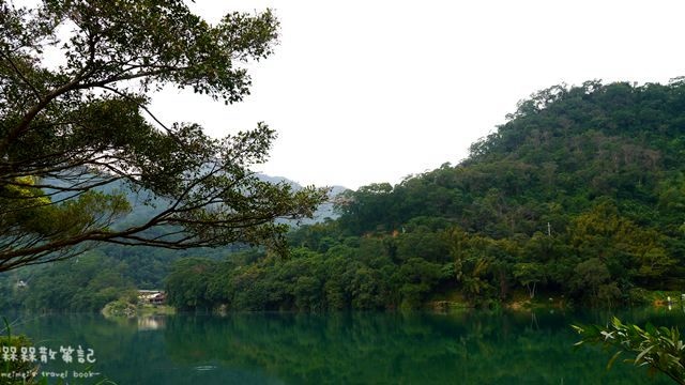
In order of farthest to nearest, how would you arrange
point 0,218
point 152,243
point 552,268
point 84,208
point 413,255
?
point 413,255
point 552,268
point 84,208
point 0,218
point 152,243

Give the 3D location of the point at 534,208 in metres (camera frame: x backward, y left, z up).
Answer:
(-44.47, -16.18, -1.31)

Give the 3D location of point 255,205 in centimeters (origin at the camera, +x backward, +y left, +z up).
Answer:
(-613, 101, -16)

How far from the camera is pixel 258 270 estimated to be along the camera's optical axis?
47.4 meters

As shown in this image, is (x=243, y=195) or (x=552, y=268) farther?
(x=552, y=268)

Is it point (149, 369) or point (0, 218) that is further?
point (149, 369)

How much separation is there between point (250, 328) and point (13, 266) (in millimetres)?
25650

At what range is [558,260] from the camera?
1344 inches

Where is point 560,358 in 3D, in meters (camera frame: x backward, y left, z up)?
(-15.70, -6.48, -4.95)

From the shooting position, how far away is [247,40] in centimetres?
518

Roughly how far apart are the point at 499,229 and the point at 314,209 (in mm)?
38202

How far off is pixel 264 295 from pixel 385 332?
2162 cm

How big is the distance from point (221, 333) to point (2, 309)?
5066cm

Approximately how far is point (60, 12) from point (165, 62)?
2.92 feet

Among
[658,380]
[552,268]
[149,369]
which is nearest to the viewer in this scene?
[658,380]

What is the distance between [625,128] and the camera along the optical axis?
60.7 m

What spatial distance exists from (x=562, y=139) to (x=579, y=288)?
3273 cm

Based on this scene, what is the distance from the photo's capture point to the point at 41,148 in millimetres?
5758

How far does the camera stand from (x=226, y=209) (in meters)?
6.58

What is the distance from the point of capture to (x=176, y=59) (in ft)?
15.3

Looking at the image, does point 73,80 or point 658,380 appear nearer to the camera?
point 73,80

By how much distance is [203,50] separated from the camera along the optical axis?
15.3 feet

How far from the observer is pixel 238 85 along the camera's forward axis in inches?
195
